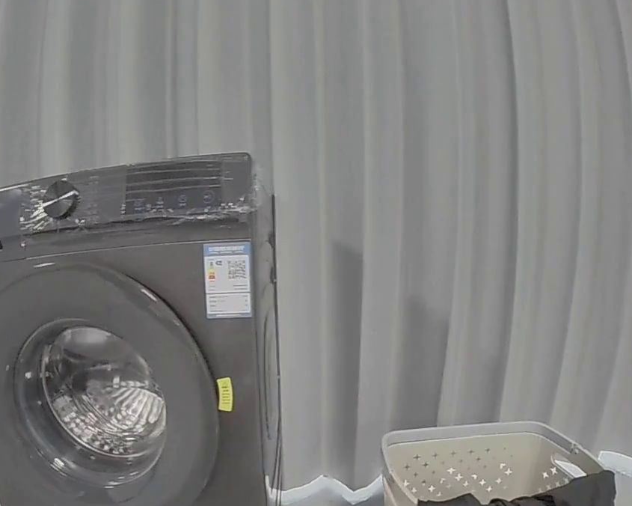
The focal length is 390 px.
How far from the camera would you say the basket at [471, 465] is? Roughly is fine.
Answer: 71 centimetres
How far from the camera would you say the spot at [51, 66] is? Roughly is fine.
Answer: 102 centimetres
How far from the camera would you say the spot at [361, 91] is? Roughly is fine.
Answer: 98 centimetres
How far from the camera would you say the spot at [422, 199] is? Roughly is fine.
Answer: 103 centimetres
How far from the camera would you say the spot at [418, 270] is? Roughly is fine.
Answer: 104 centimetres
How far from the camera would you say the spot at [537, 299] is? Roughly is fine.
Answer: 104 centimetres
